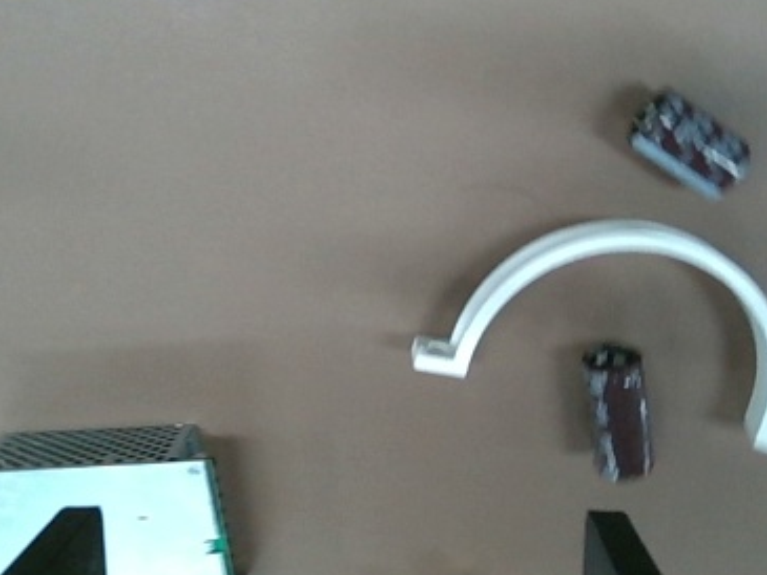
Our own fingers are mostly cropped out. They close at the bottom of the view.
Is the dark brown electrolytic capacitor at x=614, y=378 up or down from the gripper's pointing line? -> down
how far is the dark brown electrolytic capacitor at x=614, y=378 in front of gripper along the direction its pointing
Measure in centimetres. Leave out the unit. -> 22
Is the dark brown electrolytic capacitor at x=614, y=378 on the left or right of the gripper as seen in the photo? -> right
